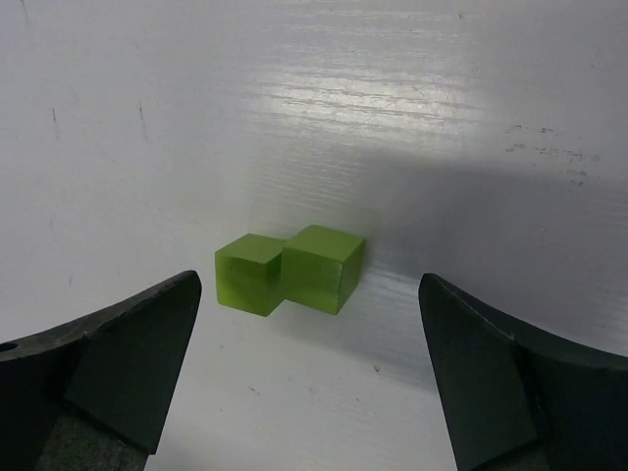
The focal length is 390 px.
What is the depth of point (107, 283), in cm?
23.4
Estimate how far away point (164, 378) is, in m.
0.119
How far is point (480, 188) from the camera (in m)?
0.135
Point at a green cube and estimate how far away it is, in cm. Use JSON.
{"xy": [321, 259], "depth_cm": 14.2}
